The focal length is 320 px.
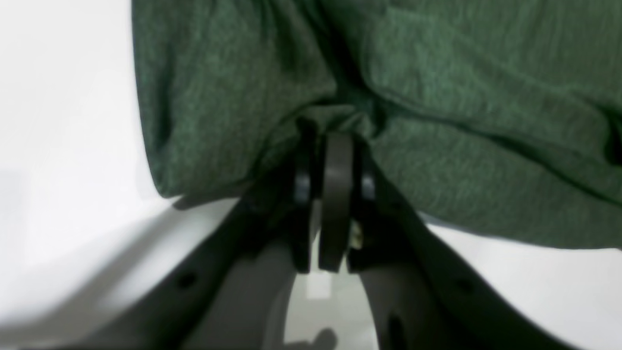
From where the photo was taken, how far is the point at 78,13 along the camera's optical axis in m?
0.106

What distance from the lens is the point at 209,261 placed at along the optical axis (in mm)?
69

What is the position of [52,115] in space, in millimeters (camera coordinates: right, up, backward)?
(-79, 18, -103)

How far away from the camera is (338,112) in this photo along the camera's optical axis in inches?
5.04

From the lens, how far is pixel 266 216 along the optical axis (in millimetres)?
84

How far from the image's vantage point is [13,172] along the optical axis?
10.0 centimetres

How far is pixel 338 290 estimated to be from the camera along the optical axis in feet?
0.448

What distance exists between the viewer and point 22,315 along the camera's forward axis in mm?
102

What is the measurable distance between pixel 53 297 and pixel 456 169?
6.12 inches

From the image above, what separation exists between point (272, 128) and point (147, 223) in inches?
2.10

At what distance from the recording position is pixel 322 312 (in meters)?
0.134

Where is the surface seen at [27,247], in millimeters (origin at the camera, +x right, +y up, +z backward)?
(-84, -22, -101)

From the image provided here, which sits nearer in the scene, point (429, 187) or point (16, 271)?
point (16, 271)

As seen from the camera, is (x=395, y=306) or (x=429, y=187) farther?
(x=429, y=187)

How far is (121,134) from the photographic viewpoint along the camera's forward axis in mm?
111

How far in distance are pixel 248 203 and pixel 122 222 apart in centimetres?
5.1

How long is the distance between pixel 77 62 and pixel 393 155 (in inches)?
4.56

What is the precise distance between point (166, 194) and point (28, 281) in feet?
0.148

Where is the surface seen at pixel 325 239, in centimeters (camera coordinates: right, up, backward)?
(0.5, -2.0, -10.1)

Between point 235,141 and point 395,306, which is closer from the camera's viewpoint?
point 395,306

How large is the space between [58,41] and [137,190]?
51 mm
